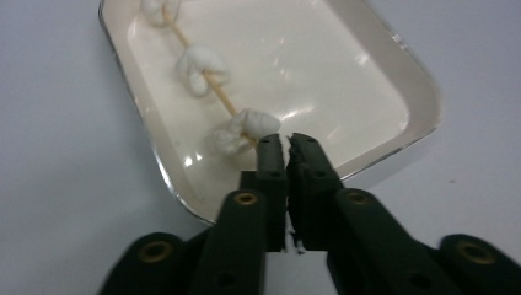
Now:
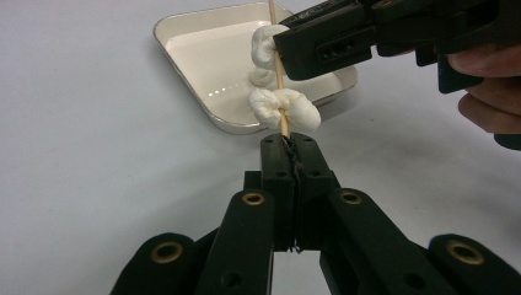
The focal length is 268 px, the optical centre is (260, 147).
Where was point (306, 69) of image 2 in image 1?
moved
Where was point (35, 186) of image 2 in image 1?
out of view
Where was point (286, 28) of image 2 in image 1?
moved
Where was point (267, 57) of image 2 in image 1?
moved
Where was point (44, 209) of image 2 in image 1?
out of view
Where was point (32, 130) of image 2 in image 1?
out of view
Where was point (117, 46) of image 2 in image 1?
[49, 29]
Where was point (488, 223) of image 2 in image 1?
out of view
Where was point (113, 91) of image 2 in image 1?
[31, 123]
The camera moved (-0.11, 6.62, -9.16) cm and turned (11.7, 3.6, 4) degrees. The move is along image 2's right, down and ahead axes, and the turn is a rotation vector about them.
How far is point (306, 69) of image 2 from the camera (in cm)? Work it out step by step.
Match in image 1: it moved, so can't triangulate
Depth ≈ 12.7 cm
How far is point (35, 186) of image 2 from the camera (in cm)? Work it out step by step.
Match in image 1: out of view, so can't triangulate
Depth ≈ 15.7 cm
